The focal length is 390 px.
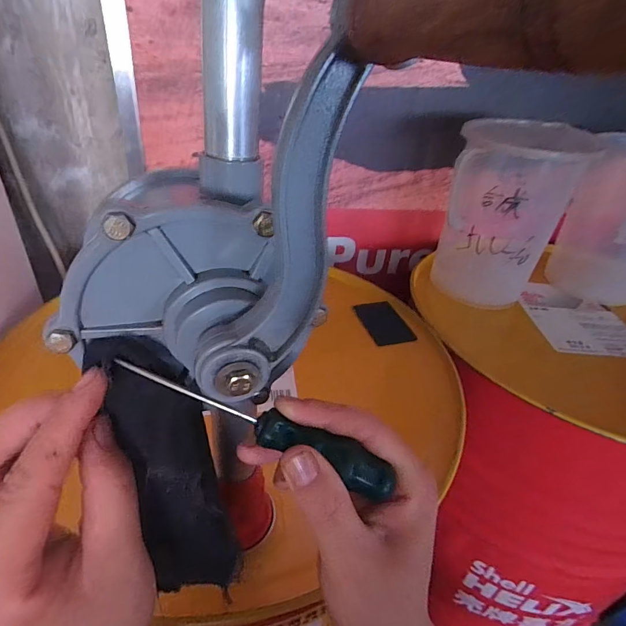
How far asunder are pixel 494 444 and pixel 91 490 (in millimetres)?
519

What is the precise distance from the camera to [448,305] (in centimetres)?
75.0

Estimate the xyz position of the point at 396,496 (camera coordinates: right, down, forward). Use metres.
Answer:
(0.039, 0.085, 0.182)

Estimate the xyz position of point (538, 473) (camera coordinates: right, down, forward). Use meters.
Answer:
(0.299, 0.214, 0.521)

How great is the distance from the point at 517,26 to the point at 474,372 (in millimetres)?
617

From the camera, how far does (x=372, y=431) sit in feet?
0.610

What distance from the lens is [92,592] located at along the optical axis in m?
0.154

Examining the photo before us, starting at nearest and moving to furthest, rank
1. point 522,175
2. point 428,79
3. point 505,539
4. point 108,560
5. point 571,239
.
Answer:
point 108,560 < point 522,175 < point 505,539 < point 428,79 < point 571,239

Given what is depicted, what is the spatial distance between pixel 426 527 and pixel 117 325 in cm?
17.0

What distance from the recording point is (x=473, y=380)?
0.523 metres

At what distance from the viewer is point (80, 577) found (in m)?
0.153

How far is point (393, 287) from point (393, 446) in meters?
0.747

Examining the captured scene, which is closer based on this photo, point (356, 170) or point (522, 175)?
point (522, 175)

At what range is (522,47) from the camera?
712mm

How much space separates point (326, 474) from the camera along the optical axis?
0.165 metres

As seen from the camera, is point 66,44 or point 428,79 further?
point 428,79

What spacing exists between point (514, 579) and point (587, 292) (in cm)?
50.9

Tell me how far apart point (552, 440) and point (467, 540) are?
0.298 metres

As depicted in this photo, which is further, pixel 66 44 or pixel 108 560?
pixel 66 44

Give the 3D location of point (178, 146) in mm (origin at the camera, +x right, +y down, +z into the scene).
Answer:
(-230, -284, 671)

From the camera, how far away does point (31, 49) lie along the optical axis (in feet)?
1.951

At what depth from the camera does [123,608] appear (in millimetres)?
165

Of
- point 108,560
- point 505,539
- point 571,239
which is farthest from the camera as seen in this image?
point 571,239
